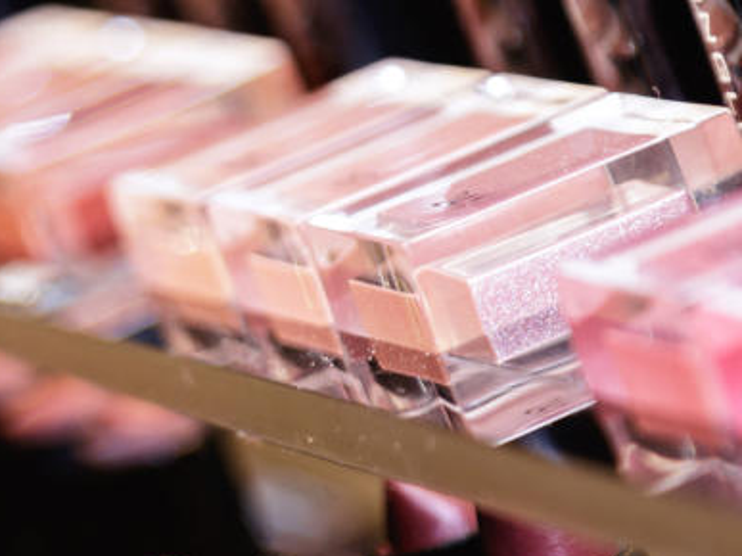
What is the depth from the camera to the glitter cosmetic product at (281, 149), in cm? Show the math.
Edge pixels: (425, 63), (196, 352)
Physical size across the line of sight ~ 3.2 cm
Size in pixels = sqrt((425 - 196)**2 + (352 - 63)**2) = 369 px
Focal length ~ 7480 px
Depth = focal length * physical size / size in pixels = 7480 * 3.2 / 369 = 64.9 cm
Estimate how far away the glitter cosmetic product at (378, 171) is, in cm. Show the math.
Edge pixels: (551, 82), (283, 380)
Physical size across the line of sight ~ 3.4 cm
Size in pixels = sqrt((551 - 283)**2 + (380 - 82)**2) = 401 px
Depth = focal length * physical size / size in pixels = 7480 * 3.4 / 401 = 63.4 cm
